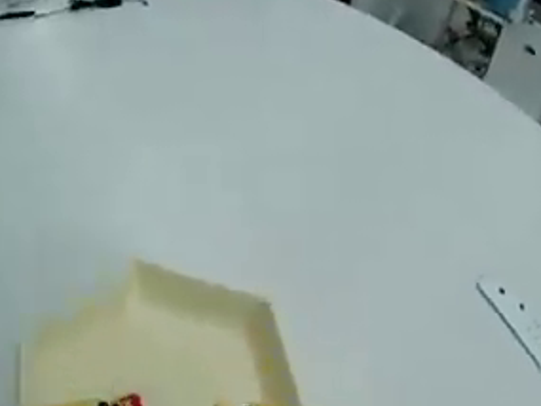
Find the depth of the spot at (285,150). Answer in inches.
20.6
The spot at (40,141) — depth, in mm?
469
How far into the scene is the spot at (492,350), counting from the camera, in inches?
14.0
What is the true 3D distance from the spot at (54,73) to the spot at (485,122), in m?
0.824
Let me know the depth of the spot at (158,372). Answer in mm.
283
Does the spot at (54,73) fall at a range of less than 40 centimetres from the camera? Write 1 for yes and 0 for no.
0
